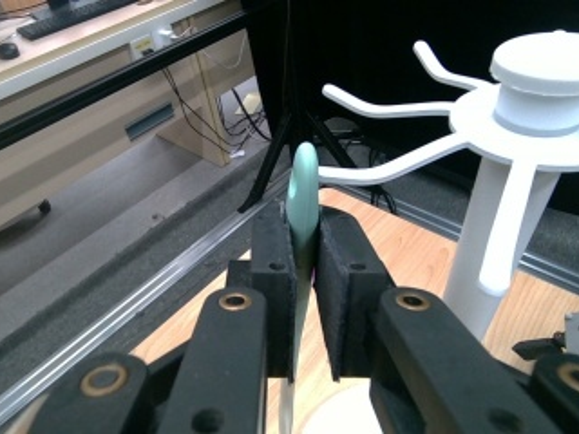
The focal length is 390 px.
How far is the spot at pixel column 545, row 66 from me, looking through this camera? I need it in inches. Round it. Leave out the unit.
4
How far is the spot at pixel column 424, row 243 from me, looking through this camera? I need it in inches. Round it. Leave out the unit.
25
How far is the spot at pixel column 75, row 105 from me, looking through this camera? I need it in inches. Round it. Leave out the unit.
36
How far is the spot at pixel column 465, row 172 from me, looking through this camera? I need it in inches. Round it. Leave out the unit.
58
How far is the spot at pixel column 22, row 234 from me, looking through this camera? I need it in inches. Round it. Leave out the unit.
64
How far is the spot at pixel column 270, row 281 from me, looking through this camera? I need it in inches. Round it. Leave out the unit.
3
